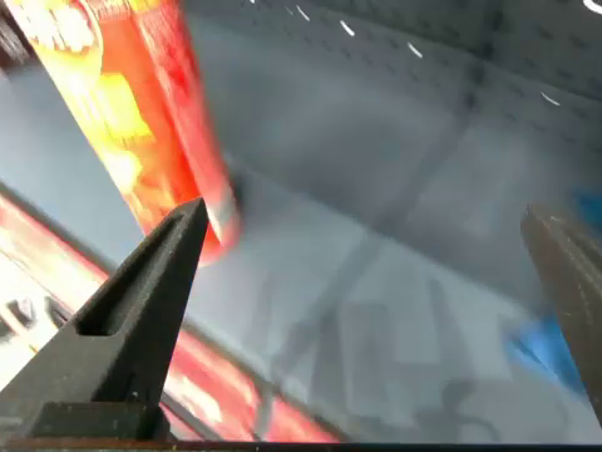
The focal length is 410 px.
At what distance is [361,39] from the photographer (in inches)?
15.41

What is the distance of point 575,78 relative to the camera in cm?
30.3

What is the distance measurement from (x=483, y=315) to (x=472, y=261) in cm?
4.3

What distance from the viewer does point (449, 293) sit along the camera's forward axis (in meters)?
0.271

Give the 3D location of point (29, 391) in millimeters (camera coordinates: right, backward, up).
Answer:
(-42, -68, -26)

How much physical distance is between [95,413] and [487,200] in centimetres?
32.1

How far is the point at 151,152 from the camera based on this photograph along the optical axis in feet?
0.709

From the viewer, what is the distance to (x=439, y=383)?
234mm

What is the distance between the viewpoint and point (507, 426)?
0.217m

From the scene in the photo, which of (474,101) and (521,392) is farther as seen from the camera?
(474,101)

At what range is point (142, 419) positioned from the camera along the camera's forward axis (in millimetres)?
63

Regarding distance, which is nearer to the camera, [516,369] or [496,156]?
[516,369]

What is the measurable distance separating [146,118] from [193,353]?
0.146 metres

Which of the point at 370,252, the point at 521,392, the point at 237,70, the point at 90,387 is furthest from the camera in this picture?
the point at 237,70

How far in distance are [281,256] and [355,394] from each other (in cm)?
10.8

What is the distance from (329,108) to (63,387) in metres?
0.373

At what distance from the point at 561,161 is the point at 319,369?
282 millimetres

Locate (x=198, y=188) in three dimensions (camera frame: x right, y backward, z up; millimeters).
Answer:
(-59, -246, 21)

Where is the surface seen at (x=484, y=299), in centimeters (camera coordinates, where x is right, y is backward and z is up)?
(12.4, -26.7, -5.0)

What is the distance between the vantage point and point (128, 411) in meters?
0.063

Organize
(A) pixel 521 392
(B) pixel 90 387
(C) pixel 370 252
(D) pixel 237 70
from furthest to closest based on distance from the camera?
(D) pixel 237 70 > (C) pixel 370 252 > (A) pixel 521 392 > (B) pixel 90 387

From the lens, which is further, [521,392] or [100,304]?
[521,392]

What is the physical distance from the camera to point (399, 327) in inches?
10.15
